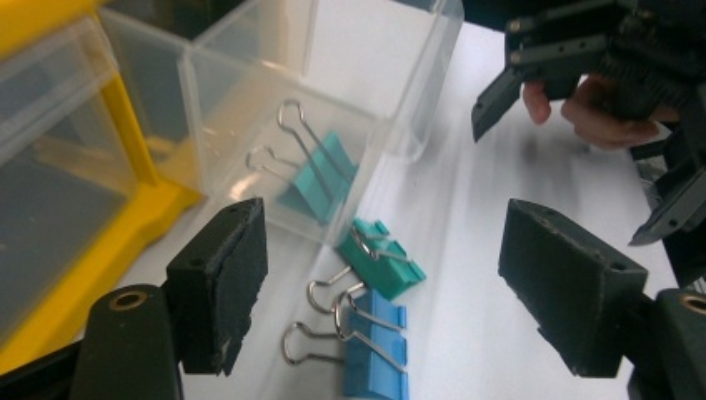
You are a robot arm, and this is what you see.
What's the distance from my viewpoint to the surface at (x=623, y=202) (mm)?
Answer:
260 mm, roughly.
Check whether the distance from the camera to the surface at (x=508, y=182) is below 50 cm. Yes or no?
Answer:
Yes
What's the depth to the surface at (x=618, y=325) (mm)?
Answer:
Depth: 67 mm.
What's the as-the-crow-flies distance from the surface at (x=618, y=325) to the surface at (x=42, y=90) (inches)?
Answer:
Approximately 5.6 in.
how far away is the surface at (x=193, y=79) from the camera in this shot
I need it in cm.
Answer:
Its depth is about 11.7 cm.
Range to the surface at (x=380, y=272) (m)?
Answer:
Approximately 0.174 m.
